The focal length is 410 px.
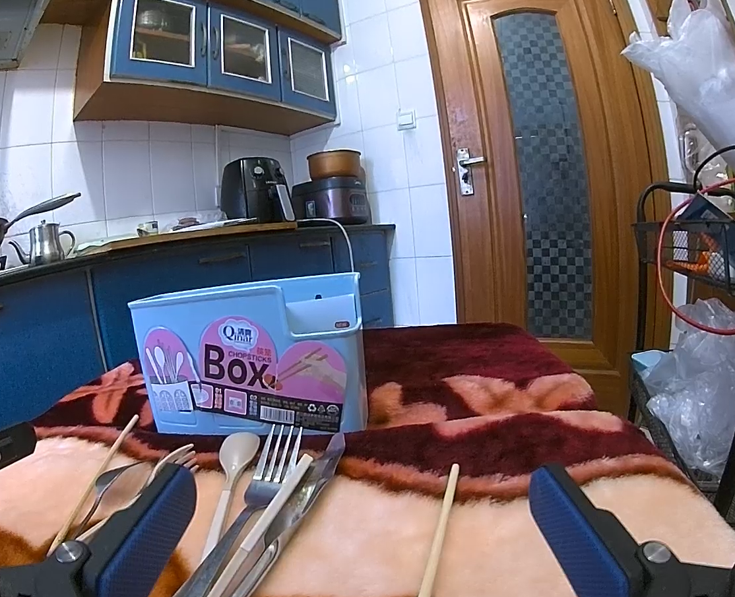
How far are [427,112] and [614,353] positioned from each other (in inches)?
46.91

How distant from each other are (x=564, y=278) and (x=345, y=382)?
1297mm

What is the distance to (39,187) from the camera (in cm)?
94.6

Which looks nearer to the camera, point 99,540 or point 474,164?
point 99,540

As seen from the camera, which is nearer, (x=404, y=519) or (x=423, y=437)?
(x=404, y=519)

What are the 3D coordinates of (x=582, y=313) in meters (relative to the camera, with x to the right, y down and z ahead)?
(0.784, 0.033, 1.333)

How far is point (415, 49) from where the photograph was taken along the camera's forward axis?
1.508 metres

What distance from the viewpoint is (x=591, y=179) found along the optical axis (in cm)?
124.3

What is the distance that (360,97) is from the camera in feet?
5.548

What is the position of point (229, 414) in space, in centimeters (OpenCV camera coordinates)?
(-10.7, 8.7, 28.9)

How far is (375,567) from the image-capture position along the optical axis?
147 millimetres

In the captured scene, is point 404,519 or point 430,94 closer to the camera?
point 404,519

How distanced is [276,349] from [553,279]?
4.334 ft

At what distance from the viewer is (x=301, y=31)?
1.505m

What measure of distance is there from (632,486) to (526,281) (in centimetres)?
132.7

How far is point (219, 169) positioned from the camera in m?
1.572

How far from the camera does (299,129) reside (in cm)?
183.2

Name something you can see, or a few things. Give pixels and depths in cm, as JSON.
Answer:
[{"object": "knife", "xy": [309, 490], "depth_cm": 20.4}, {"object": "spoon", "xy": [234, 460], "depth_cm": 24.2}, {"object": "box", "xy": [254, 365], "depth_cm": 28.2}, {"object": "big fork", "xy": [270, 471], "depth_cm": 22.4}]
